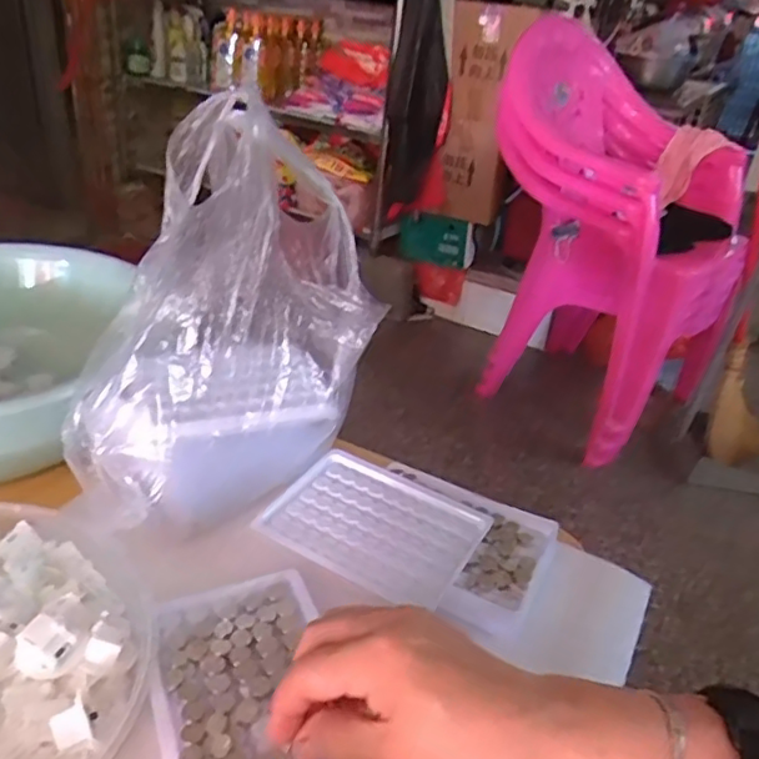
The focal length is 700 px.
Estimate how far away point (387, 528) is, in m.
0.450
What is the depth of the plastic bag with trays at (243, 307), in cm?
44.1
